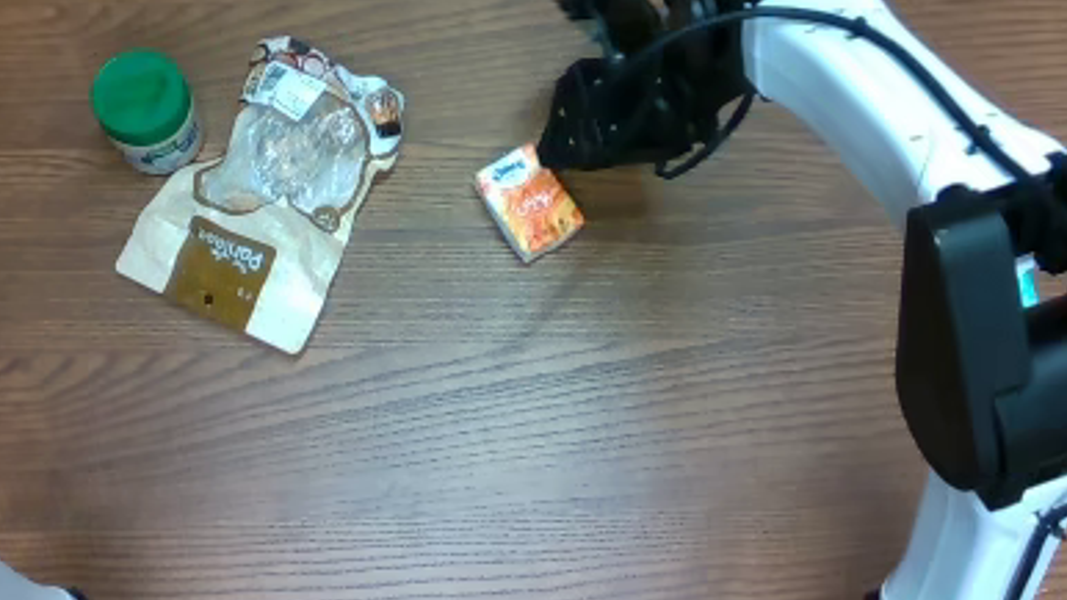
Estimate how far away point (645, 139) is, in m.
0.799
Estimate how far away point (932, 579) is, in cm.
62.5
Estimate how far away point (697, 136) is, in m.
0.823
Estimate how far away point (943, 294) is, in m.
0.478
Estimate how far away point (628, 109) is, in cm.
79.0
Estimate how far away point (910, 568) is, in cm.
65.1
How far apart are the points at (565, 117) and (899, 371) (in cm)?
34.8
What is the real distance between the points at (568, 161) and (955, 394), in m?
0.384
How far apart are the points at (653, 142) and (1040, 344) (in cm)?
32.9
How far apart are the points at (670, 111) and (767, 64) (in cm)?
14.5
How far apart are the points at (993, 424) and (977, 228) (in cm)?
7.8
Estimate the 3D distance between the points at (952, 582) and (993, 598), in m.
0.020
